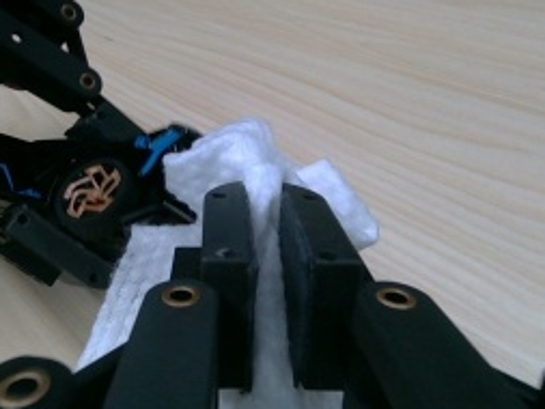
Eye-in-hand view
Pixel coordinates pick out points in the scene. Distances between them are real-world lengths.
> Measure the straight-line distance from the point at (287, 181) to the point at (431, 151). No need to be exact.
132 mm
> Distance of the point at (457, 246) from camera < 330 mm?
yes
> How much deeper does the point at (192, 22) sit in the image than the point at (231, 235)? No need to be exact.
252 mm
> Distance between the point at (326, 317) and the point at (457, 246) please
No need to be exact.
124 mm
